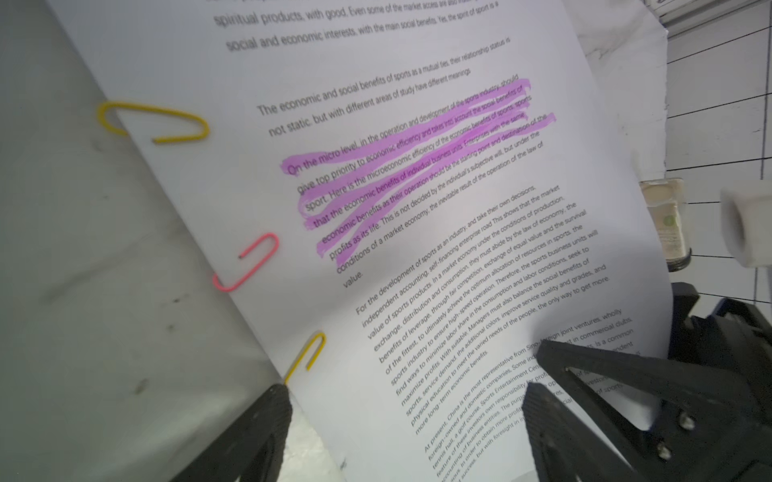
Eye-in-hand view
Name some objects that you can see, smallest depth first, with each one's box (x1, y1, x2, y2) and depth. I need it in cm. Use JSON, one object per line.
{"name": "white printed paper", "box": [50, 0, 671, 482], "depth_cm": 13.7}
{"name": "clear bottle", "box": [639, 178, 691, 272], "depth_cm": 28.3}

